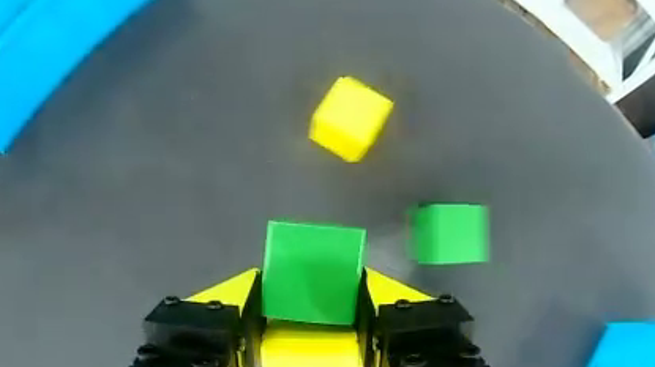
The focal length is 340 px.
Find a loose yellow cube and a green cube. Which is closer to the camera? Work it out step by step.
Loose yellow cube: pixel (352, 115), depth ≈ 16.8 cm
Green cube: pixel (313, 266), depth ≈ 10.2 cm
Comparison: 10.2 < 16.8
Closer to the camera: green cube
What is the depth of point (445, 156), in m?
0.192
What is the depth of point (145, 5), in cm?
21.9
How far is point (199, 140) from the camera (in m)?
0.187
